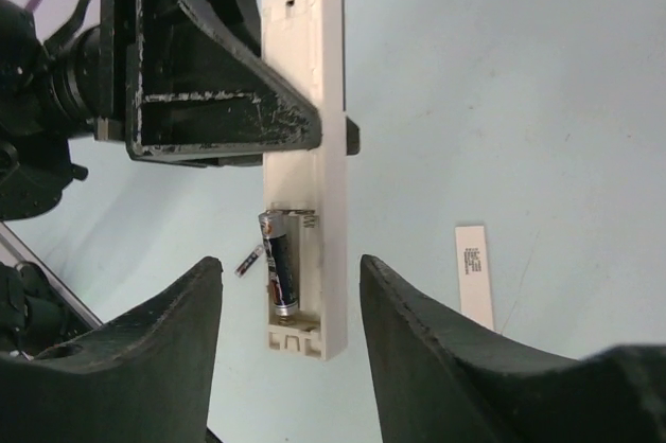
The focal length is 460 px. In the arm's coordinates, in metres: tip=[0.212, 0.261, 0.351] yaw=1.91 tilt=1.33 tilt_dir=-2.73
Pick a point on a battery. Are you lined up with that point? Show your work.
Battery: pixel (274, 229)
Where the gripper would land, going straight down: (313, 288)
Error right in the picture ≈ -0.012 m
Error up in the picture ≈ 0.021 m
Picture right, in the arm's axes = (cos(yaw), sin(yaw)) = (cos(1.91), sin(1.91)) = (-0.333, 0.943)
Picture up, in the arm's axes = (-sin(yaw), cos(yaw)) = (-0.943, -0.333)
Move = error right * picture right + error up * picture up = -0.012 * (-0.333, 0.943) + 0.021 * (-0.943, -0.333) = (-0.016, -0.018) m
Target = tip + move = (0.212, 0.261) + (-0.016, -0.018) = (0.196, 0.243) m
Length of the move = sqrt((-0.016)^2 + (-0.018)^2) = 0.024 m
Lined up (within 0.02 m)? 0.024 >= 0.02, so no
